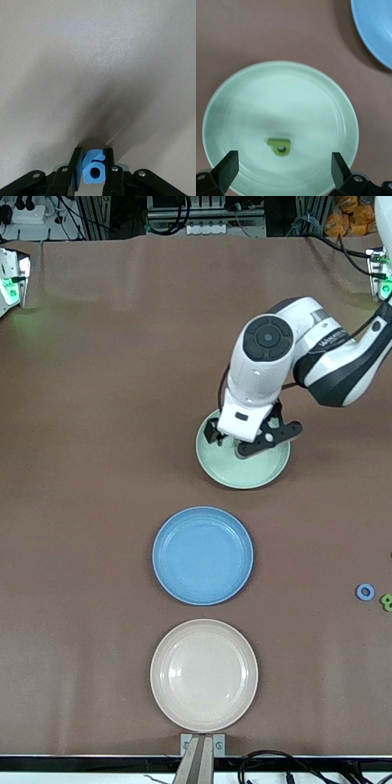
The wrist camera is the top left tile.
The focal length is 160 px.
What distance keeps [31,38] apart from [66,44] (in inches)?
1.18

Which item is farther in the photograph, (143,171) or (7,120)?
(7,120)

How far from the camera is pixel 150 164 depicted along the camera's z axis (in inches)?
6.03

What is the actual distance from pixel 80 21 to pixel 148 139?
4.80 inches

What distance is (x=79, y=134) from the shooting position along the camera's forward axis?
0.491 ft

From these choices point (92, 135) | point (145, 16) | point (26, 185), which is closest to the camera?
point (26, 185)

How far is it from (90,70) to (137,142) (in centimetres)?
8.1

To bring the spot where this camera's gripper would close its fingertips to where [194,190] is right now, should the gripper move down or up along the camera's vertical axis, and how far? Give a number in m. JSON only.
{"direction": "down", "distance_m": 0.035}

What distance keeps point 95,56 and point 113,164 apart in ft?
0.296

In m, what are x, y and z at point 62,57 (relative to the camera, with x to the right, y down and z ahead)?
(-0.030, -0.035, 0.137)

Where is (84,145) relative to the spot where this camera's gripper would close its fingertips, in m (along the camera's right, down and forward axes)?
(-0.009, -0.014, -0.012)

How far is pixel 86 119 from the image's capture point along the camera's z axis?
5.79 inches

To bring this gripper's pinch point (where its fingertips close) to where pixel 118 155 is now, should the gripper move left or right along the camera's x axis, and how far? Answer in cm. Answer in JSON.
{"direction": "right", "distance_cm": 2.4}

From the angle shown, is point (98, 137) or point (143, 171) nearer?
point (143, 171)

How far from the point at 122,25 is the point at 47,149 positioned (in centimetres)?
13.2

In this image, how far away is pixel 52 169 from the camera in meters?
0.157

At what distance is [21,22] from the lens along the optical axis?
133 mm

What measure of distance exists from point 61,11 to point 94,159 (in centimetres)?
13.0

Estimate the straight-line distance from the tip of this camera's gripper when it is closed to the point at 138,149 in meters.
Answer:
0.047

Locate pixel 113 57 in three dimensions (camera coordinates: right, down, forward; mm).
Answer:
(13, -35, 136)

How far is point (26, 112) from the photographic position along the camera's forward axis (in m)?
0.146

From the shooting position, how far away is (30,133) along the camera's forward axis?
5.90 inches

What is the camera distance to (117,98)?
14.3 centimetres

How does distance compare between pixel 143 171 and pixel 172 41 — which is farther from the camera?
pixel 172 41

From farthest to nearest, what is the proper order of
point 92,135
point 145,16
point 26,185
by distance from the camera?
point 92,135, point 145,16, point 26,185

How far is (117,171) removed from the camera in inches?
4.42

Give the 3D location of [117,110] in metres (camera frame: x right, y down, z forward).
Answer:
(0.018, 0.012, 0.145)
